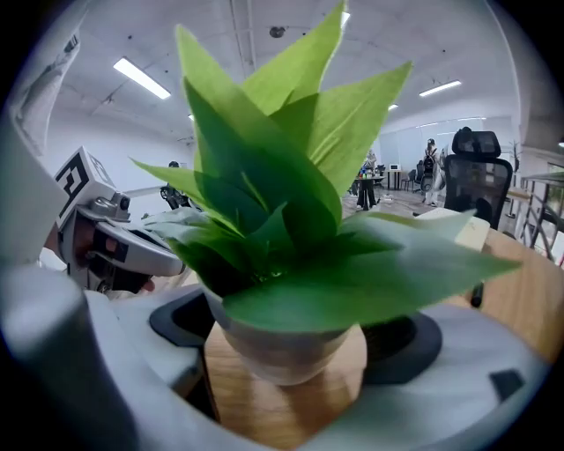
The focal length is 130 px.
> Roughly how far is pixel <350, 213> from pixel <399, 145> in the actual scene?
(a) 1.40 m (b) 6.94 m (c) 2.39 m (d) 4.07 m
(d) 4.07 m
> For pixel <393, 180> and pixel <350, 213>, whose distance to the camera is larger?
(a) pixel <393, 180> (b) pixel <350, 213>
(a) pixel <393, 180>
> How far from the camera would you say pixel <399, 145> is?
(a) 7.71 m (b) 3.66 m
(b) 3.66 m
